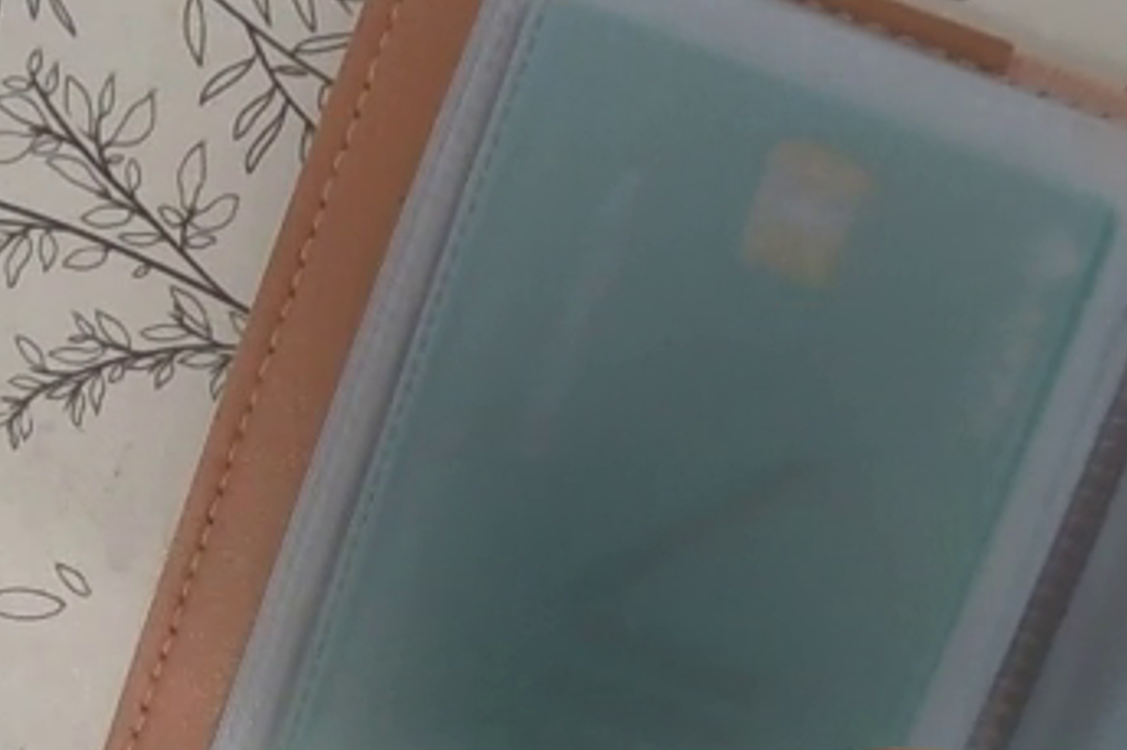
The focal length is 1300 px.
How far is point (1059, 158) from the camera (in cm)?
11.1
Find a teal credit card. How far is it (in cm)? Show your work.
Position in the image: (742, 345)
Opposite edges: (385, 426), (946, 637)
Size in pixels = sqrt((946 - 385)**2 + (637 - 426)**2) = 599 px
True size ~ 5.5 cm
Depth = focal length * true size / size in pixels = 1300 * 5.5 / 599 = 11.9 cm
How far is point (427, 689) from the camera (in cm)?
11.9
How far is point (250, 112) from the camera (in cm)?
12.7
